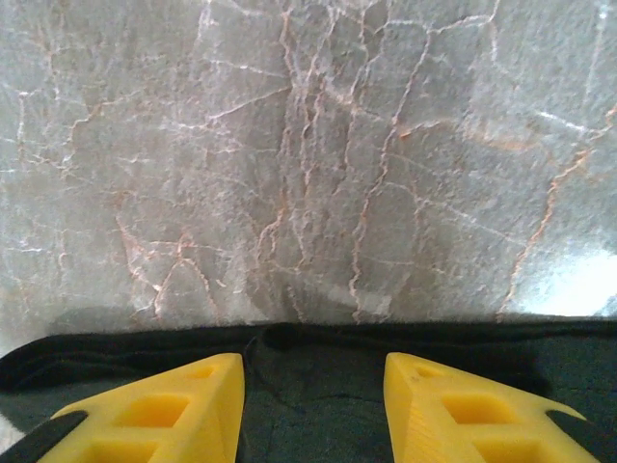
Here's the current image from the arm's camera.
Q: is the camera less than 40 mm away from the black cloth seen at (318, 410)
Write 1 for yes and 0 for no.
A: 0
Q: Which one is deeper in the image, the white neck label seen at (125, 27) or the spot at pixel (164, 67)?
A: The camera can't see the white neck label from here.
